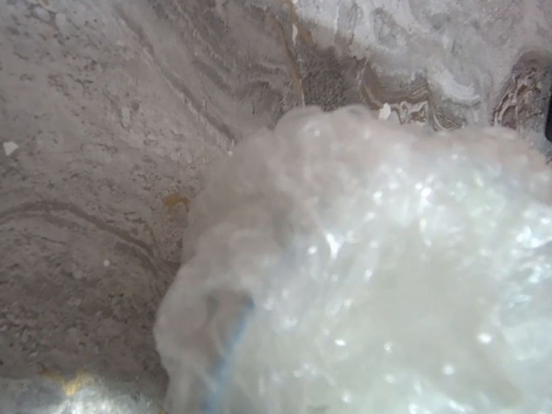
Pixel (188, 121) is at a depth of 12.1 cm.
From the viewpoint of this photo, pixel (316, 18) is 15.4 cm away.
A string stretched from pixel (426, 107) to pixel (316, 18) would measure 8.3 cm.
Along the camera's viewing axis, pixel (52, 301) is 9.7 cm out.
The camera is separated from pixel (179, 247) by 12.2 cm.
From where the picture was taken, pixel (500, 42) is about 24.7 cm away.
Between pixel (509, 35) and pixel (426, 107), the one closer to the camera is pixel (426, 107).
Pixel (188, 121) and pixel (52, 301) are 6.9 cm apart.
